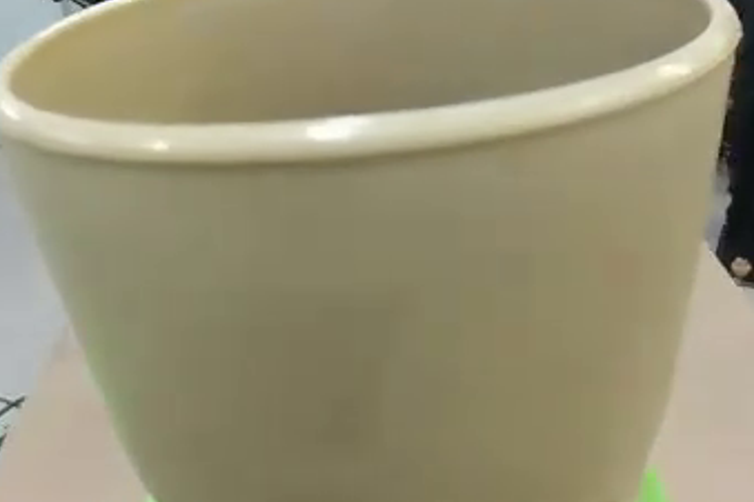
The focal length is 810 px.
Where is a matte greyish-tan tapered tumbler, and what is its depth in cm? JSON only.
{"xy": [379, 307], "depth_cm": 6.2}
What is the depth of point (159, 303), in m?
0.065
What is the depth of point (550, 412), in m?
0.074
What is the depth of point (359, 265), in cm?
6.0
